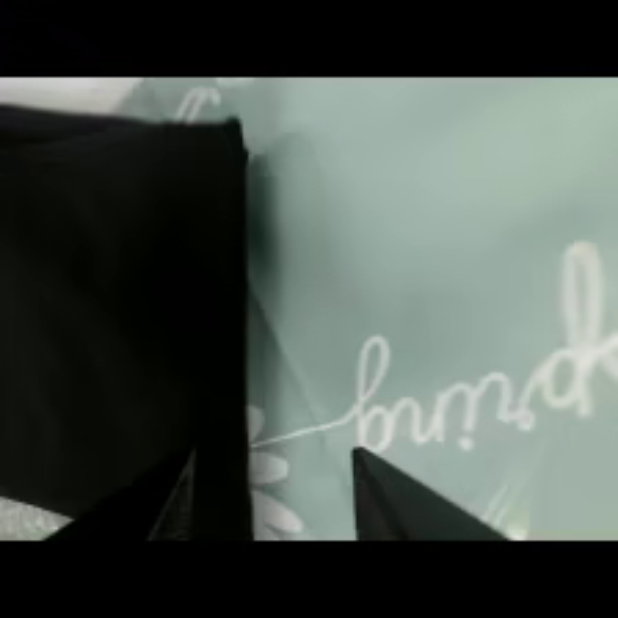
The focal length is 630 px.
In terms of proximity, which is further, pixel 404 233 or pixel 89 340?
pixel 89 340

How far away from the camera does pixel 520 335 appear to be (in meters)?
0.18

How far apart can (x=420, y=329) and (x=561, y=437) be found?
0.05m

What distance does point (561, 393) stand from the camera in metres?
0.18

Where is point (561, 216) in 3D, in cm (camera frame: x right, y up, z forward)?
(7.7, 3.4, 16.7)

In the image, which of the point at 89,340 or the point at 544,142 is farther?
the point at 89,340

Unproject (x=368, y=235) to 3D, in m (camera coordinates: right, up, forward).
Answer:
(0.032, 0.034, 0.202)

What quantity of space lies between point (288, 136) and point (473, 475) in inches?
5.01

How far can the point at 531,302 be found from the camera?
0.18 meters

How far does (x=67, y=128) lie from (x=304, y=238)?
112 millimetres

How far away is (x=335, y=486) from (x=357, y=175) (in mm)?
119

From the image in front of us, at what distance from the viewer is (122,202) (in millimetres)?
242

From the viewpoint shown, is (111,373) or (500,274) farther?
(111,373)

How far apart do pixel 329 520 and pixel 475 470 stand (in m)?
0.07

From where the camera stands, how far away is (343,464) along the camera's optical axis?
0.24m

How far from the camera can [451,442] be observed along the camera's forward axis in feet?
0.69

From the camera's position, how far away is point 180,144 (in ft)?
0.74

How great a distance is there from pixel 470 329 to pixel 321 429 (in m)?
0.07

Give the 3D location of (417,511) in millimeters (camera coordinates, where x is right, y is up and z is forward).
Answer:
(34, -39, 145)

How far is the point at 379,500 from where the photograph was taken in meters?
0.17

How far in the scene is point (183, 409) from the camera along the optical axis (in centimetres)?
25.9
